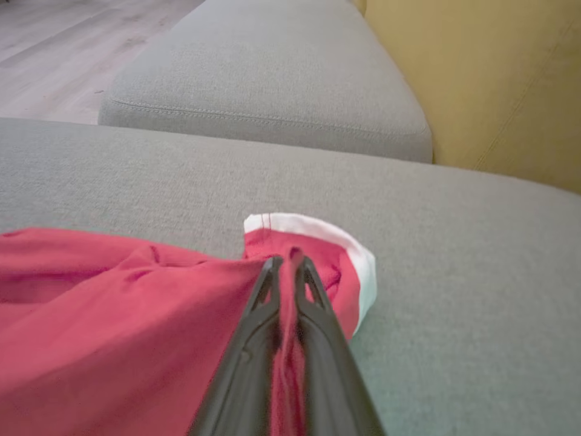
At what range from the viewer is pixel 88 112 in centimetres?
108.1

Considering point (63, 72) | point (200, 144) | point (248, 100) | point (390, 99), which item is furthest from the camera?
point (63, 72)

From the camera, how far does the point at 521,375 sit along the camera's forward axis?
0.547ft

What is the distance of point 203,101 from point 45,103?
103.4 cm

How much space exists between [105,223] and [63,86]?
4.497ft

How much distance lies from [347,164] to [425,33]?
1.674ft

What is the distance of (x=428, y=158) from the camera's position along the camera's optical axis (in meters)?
0.515

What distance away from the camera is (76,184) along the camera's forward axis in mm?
239

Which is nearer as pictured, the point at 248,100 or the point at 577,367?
the point at 577,367

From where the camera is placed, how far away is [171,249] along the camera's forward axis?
0.153 m

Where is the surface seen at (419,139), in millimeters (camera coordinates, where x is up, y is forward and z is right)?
(127, 500, 210)

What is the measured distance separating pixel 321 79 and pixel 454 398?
1.650ft

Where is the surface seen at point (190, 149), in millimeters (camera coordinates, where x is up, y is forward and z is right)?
(69, 309, -102)

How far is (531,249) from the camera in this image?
0.829 ft

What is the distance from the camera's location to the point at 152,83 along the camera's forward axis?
0.471 m

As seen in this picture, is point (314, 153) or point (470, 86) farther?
point (470, 86)

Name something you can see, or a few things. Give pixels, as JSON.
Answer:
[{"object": "garment", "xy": [78, 338]}]

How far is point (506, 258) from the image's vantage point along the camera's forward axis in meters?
0.238
